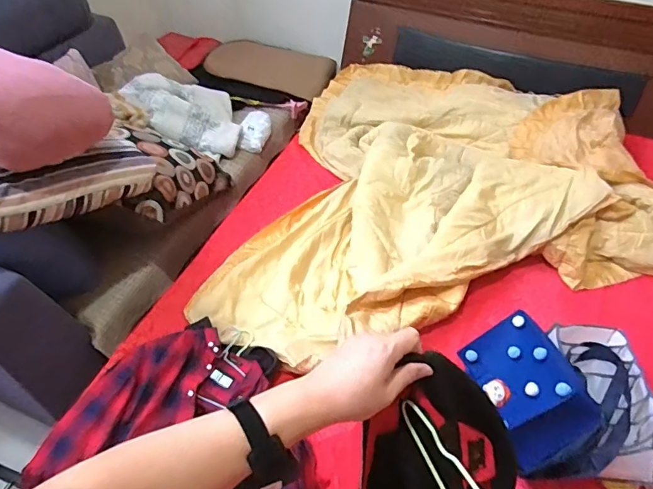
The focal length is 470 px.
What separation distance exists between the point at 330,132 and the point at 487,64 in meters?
1.033

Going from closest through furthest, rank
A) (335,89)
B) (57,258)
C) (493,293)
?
1. (57,258)
2. (493,293)
3. (335,89)

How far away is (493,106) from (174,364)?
5.363 feet

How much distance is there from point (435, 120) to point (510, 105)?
329mm

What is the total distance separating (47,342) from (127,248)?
34.2 cm

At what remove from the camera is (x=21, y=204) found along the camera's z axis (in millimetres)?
1033

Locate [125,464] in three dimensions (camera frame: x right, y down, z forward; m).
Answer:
(-0.161, 0.176, 0.371)

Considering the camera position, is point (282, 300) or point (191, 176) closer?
point (282, 300)

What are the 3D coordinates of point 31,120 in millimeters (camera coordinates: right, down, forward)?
(-667, -282, 1045)

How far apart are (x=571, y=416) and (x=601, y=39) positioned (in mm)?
1970

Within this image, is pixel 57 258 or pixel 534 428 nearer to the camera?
pixel 534 428

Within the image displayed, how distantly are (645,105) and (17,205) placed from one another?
2483 mm

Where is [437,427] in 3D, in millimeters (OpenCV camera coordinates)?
(129, 213, 546)

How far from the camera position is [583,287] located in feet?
4.882

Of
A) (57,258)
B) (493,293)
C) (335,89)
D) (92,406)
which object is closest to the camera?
(92,406)

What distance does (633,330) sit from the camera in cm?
137.5

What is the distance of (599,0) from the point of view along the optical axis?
2156 millimetres

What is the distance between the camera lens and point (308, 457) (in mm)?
1021

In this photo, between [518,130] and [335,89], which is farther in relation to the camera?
[335,89]

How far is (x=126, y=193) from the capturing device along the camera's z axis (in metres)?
1.276

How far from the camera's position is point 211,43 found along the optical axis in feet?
8.677

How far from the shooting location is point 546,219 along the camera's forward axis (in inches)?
57.98

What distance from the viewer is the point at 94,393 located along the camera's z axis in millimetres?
1126
